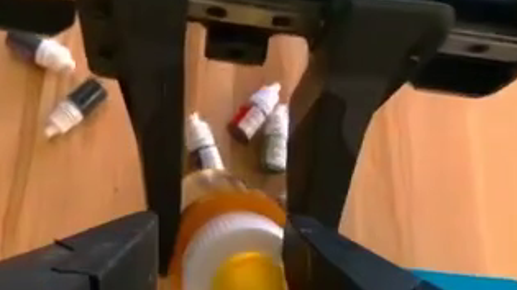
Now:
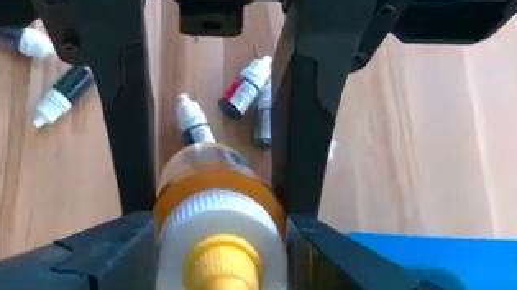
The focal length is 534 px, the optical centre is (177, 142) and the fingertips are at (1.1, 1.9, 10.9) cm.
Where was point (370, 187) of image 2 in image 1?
[370, 221]
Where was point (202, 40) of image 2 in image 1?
[214, 64]
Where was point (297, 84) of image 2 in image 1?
[323, 119]
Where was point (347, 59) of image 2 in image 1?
[372, 102]
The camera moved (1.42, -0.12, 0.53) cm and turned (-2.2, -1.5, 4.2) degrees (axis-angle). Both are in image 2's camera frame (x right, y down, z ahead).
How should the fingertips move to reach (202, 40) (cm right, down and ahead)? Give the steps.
Match in image 1: (214, 64)
Lens distortion: small
Without the rotation = (214, 64) rotated by (2.2, 1.5, -4.2) degrees = (222, 40)
Parallax in x = 222 - 202 = 20 px
Pixels from centre = 222 - 177 = 45 px
Depth = (focal length × move right - pixels from centre × move ahead) / parallax = (534 × 1.42 - 45 × 0.53) / 20 = (758.28 - 23.85) / 20 = 734.43 / 20 = 36.7 cm
Right of the camera = (x - centre x) × depth / focal length = (202 - 177) × 36.7 / 534 = 1.7 cm
Down from the camera = (y - centre y) × depth / focal length = (40 - 142) × 36.7 / 534 = -7.0 cm
From the fingertips = (right, down, depth) - fingertips = (1.7, -7.0, 36.7) - (1.1, 1.9, 10.9) = (0.6, -8.9, 25.8) cm
Between the fingers? no
